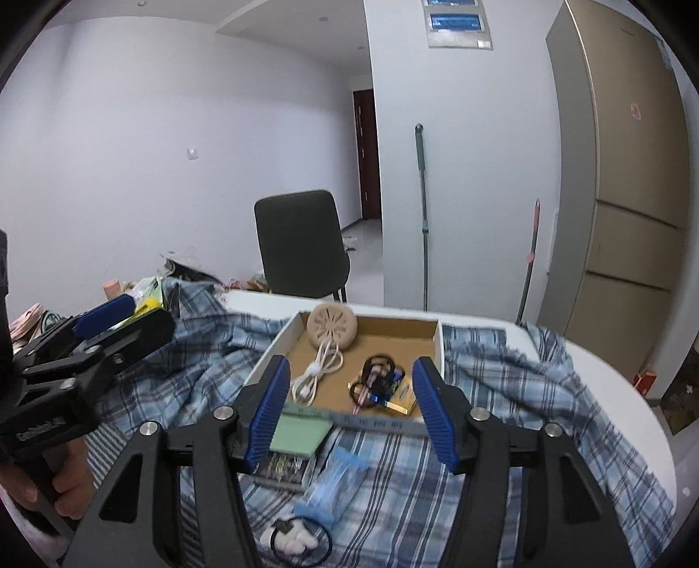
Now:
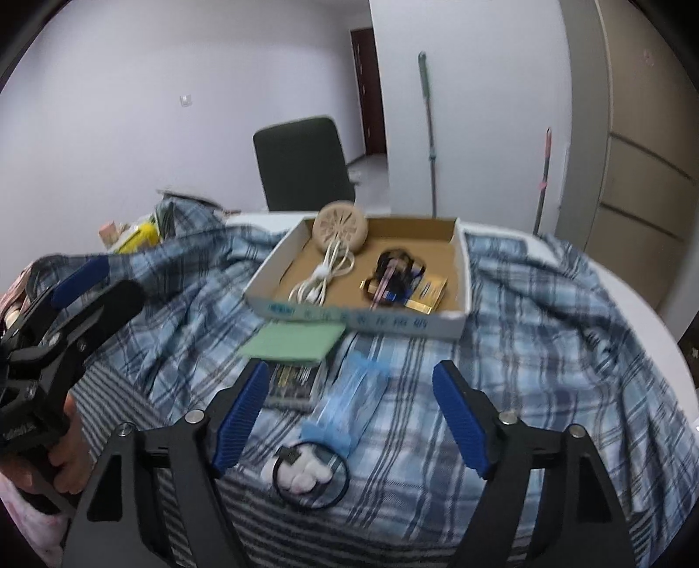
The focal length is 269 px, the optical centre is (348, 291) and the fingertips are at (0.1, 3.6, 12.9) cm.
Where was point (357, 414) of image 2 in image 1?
[340, 498]
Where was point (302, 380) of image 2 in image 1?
[295, 469]
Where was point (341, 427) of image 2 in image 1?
[327, 509]
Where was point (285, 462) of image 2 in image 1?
[281, 532]
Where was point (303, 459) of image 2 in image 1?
[295, 530]
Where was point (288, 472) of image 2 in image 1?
[283, 539]
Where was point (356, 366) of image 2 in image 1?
[340, 460]
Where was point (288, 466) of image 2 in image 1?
[282, 535]
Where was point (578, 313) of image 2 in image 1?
[544, 407]
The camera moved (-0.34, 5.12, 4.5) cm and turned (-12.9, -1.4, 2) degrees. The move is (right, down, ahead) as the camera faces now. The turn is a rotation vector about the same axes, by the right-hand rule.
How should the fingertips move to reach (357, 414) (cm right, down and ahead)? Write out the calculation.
Same point in image 1: (340, 498)
Lens distortion: too large to triangulate
Depth ≈ 18.8 cm
Right of the camera ≈ 0.7 cm
Down from the camera ≈ 9.3 cm
Offset = (right, down, depth) - fingertips = (0.7, 9.3, 18.8) - (0.1, 3.6, 12.9) = (0.6, 5.7, 5.9) cm
Between the fingers? no
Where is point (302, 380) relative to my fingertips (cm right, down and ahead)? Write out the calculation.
Same point in image 1: (295, 469)
Lens distortion: too large to triangulate
Depth ≈ 21.1 cm
Right of the camera ≈ -3.8 cm
Down from the camera ≈ 7.3 cm
Offset = (right, down, depth) - fingertips = (-3.8, 7.3, 21.1) - (0.1, 3.6, 12.9) = (-3.9, 3.7, 8.2) cm
Between the fingers? no
